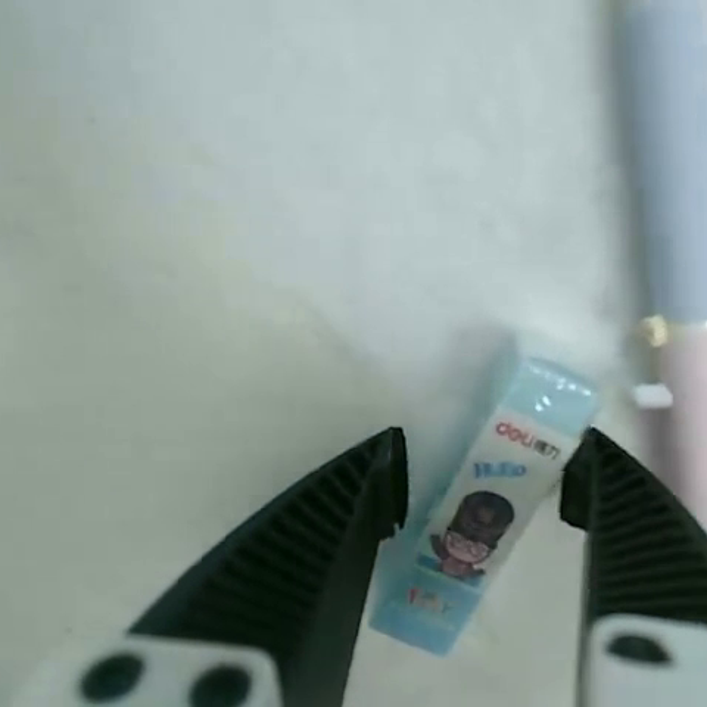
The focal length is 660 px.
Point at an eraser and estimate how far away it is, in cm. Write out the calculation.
Position in the image: (520, 452)
Opposite edges: (450, 487), (524, 526)
Size in the image = sqrt((524 - 450)^2 + (526 - 487)^2) = 84 px
Actual size ≈ 1.6 cm
Distance = focal length * actual size / size in the image = 660 * 1.6 / 84 = 12.6 cm
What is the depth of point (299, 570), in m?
0.092
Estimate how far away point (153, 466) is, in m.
0.145
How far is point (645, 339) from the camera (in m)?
0.128
